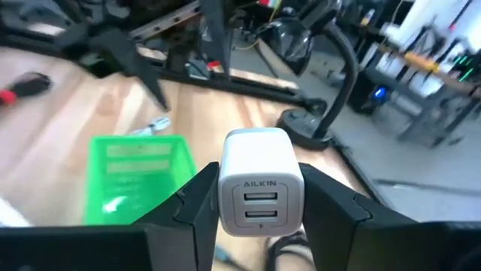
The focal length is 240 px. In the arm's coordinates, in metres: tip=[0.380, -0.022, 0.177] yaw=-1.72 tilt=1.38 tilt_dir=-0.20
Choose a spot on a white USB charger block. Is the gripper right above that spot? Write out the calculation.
White USB charger block: pixel (261, 181)
Where the gripper would land: (262, 175)
Offset right in the image ≈ -0.006 m
Offset up in the image ≈ -0.019 m
Image right, in the arm's axes = (cos(yaw), sin(yaw)) = (cos(-1.72), sin(-1.72)) = (-0.149, -0.989)
Image up, in the arm's axes = (-sin(yaw), cos(yaw)) = (0.989, -0.149)
Move = offset right × image right + offset up × image up = -0.006 × (-0.149, -0.989) + (-0.019) × (0.989, -0.149) = (-0.018, 0.009) m
New position = tip + move = (0.380, -0.022) + (-0.018, 0.009) = (0.362, -0.013) m
Length of the move = √((-0.018)² + 0.009²) = 0.02012 m
Lined up (within 0.02 m)? 0.02012 ≥ 0.02, so no
